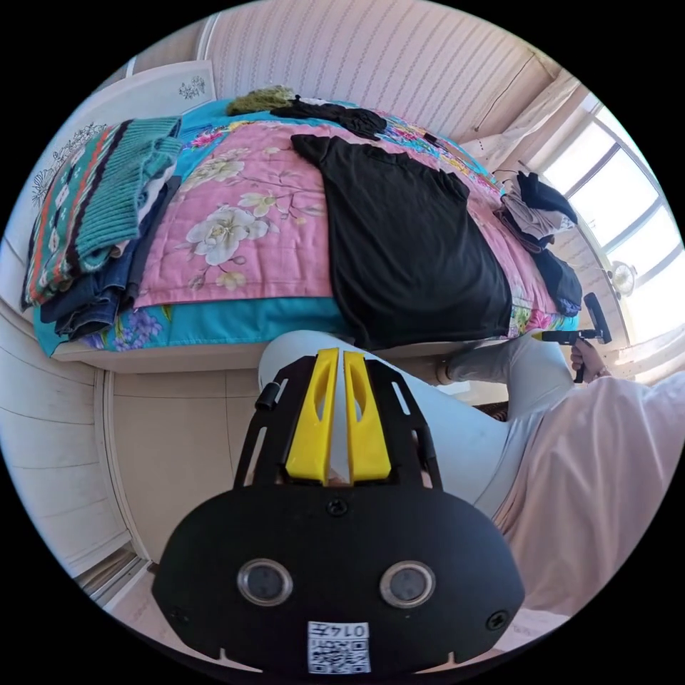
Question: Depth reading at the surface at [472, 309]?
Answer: I'd estimate 37.4 cm.

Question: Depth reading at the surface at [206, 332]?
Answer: I'd estimate 26.4 cm.

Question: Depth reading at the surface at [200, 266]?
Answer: I'd estimate 22.8 cm.

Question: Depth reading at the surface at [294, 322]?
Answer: I'd estimate 30.2 cm.

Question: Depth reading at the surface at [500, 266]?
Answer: I'd estimate 42.5 cm.

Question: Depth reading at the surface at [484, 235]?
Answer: I'd estimate 46.1 cm.

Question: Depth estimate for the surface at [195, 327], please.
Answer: The surface at [195, 327] sits about 25.5 cm away.

